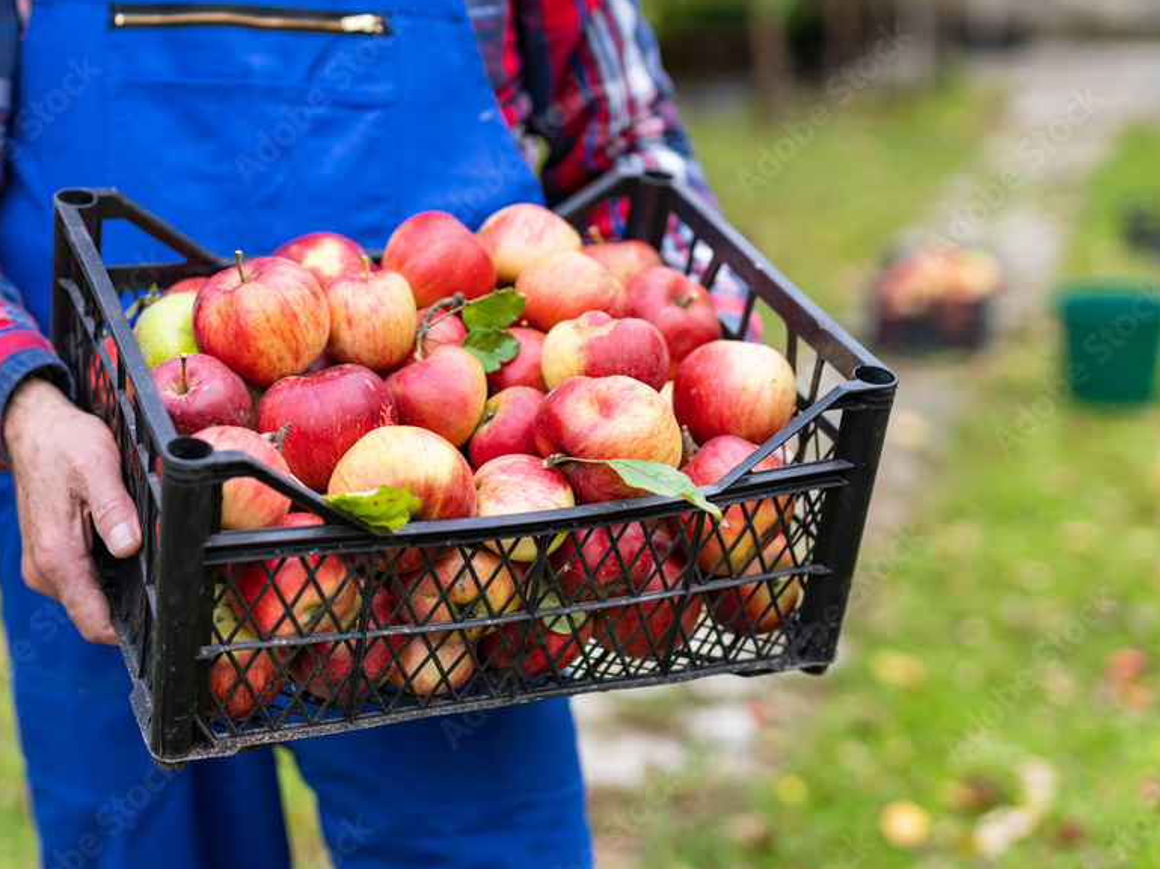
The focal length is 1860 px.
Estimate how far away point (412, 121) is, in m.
1.153
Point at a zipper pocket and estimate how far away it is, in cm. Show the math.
Position in the image: (248, 17)
Edges: (112, 11), (386, 23)
Span in pixels = √((386 − 112)² + (23 − 11)²) = 274 px
Real span ≈ 16.6 cm
Depth = focal length × real span / span in pixels = 1860 × 16.6 / 274 = 112.7 cm
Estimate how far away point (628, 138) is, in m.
1.272
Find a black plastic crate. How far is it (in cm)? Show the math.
Position in the image: (500, 587)
Edges: (101, 551), (862, 521)
Span in pixels = √((862 − 101)² + (551 − 521)²) = 762 px
Real span ≈ 38.5 cm
Depth = focal length × real span / span in pixels = 1860 × 38.5 / 762 = 94.0 cm
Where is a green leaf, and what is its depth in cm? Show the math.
Position in the image: (661, 482)
Edges: (602, 459), (723, 512)
Span in pixels = √((723 − 602)² + (512 − 459)²) = 132 px
Real span ≈ 6.5 cm
Depth = focal length × real span / span in pixels = 1860 × 6.5 / 132 = 91.6 cm
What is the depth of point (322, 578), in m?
0.908
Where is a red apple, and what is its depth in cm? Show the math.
Position in the image: (409, 471)
Edges: (344, 454), (475, 491)
Span in pixels = √((475 − 344)² + (491 − 454)²) = 136 px
Real span ≈ 6.8 cm
Depth = focal length × real span / span in pixels = 1860 × 6.8 / 136 = 93.0 cm
